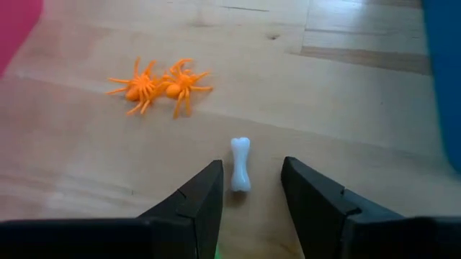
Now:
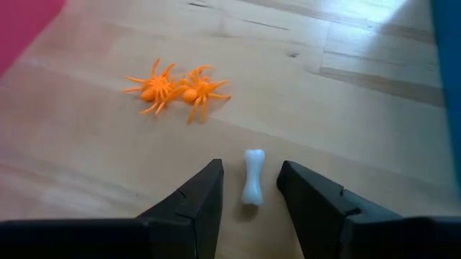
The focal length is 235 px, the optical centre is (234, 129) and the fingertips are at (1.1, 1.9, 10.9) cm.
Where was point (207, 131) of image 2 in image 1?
[194, 124]
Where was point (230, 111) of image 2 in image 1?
[216, 102]
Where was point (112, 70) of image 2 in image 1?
[95, 71]
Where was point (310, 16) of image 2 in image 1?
out of view
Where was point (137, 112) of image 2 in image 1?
[124, 113]
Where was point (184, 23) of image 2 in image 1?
[162, 14]
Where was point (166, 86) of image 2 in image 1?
[149, 84]
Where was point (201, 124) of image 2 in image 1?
[187, 117]
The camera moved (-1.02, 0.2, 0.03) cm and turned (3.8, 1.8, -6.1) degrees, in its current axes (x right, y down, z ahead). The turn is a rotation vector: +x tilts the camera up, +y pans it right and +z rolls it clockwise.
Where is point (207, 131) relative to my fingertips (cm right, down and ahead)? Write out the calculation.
Match in image 1: (194, 124)
Lens distortion: small
Without the rotation = (194, 124) rotated by (-3.8, -1.8, 6.1) degrees = (186, 135)
Disparity in x = 186 − 207 = -21 px
Pixels from centre = 186 − 234 = -48 px
Depth = (focal length × move right − pixels from centre × move ahead) ÷ disparity = (235 × (-1.02) − (-48) × 0.03) ÷ (-21) = (-239.7 − (-1.44)) ÷ (-21) = -238.26 ÷ (-21) = 11.3 cm
Right of the camera = (x − centre x) × depth ÷ focal length = (207 − 234) × 11.3 ÷ 235 = -1.3 cm
Down from the camera = (y − centre y) × depth ÷ focal length = (131 − 129) × 11.3 ÷ 235 = 0.1 cm
Offset = (right, down, depth) − fingertips = (-1.3, 0.1, 11.3) − (1.1, 1.9, 10.9) = (-2.4, -1.8, 0.4) cm
Would the fingertips close on that exact spot? maybe
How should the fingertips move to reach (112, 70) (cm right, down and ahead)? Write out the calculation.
Match in image 1: (95, 71)
Lens distortion: small
Without the rotation = (95, 71) rotated by (-3.8, -1.8, 6.1) degrees = (93, 72)
Disparity in x = 93 − 112 = -19 px
Pixels from centre = 93 − 234 = -141 px
Depth = (focal length × move right − pixels from centre × move ahead) ÷ disparity = (235 × (-1.02) − (-141) × 0.03) ÷ (-19) = (-239.7 − (-4.23)) ÷ (-19) = -235.47 ÷ (-19) = 12.4 cm
Right of the camera = (x − centre x) × depth ÷ focal length = (112 − 234) × 12.4 ÷ 235 = -6.4 cm
Down from the camera = (y − centre y) × depth ÷ focal length = (70 − 129) × 12.4 ÷ 235 = -3.1 cm
Offset = (right, down, depth) − fingertips = (-6.4, -3.1, 12.4) − (1.1, 1.9, 10.9) = (-7.5, -5.0, 1.5) cm
Would the fingertips close on that exact spot? no
